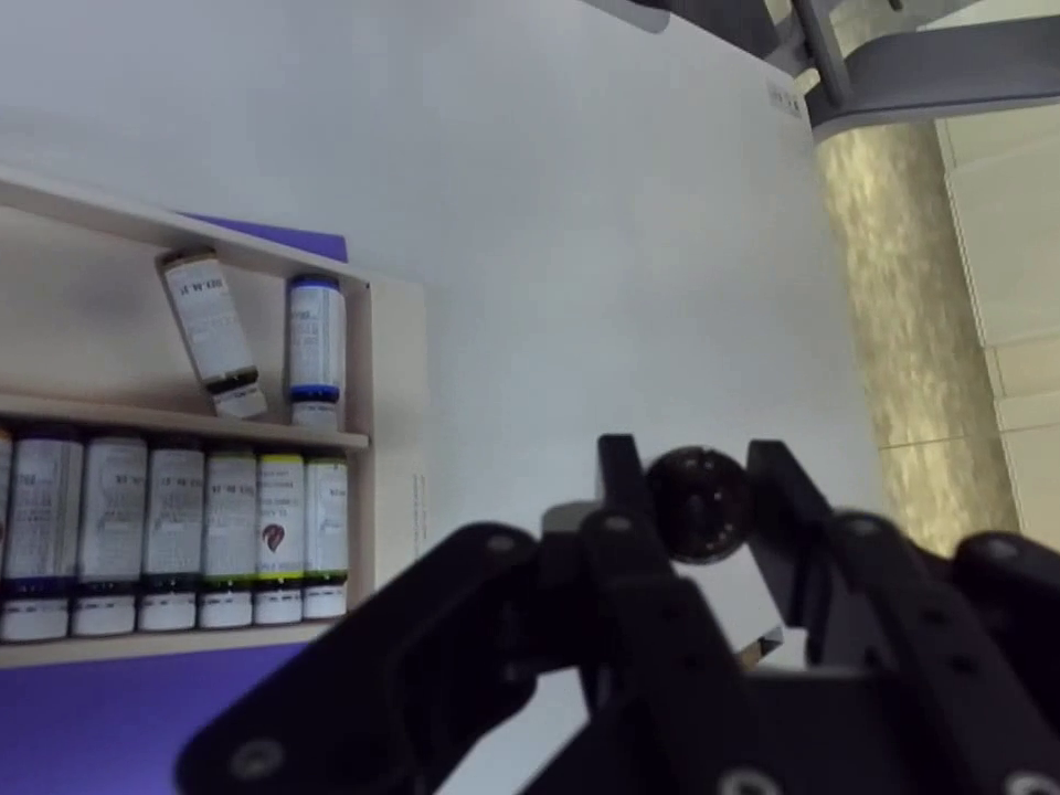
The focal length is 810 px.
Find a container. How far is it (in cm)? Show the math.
Position in the image: (190, 268)
Opposite edges: (185, 252), (242, 418)
Apparent size = √((242 − 185)² + (418 − 252)²) = 176 px
Real size ≈ 7.7 cm
Distance from the camera = focal length × real size / apparent size = 810 × 7.7 / 176 = 35.4 cm
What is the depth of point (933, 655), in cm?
9.0
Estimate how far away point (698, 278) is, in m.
0.75
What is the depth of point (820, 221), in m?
1.01
